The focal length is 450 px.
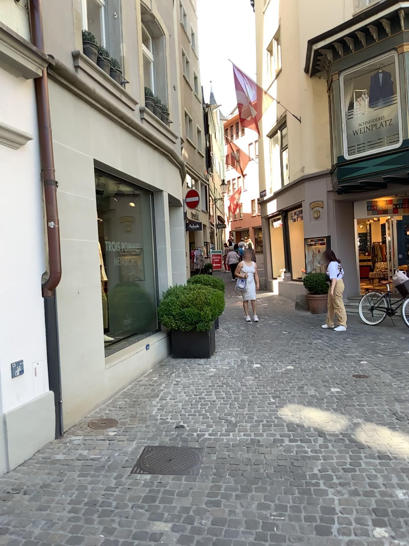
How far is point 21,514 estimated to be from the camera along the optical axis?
286cm

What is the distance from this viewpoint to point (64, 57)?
4.44 metres

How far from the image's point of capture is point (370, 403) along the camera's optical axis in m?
4.61

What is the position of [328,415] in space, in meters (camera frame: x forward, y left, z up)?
(4.36, -1.18, -1.39)

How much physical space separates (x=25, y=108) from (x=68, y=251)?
4.51 feet

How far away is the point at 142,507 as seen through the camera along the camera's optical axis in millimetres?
2898

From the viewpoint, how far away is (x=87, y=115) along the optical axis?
4891mm

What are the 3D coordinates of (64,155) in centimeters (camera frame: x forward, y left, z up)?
(447, 139, 114)

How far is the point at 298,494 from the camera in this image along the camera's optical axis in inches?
118

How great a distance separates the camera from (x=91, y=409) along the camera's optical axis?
15.5ft

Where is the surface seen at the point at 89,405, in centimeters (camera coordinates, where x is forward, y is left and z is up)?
(470, 120, -138)

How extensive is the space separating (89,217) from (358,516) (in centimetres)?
362

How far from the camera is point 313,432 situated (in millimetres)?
3996

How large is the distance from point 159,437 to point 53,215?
85.2 inches

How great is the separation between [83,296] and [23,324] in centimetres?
100

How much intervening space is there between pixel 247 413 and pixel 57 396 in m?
1.82

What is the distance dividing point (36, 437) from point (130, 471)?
3.04 feet

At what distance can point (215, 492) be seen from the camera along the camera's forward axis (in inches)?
120
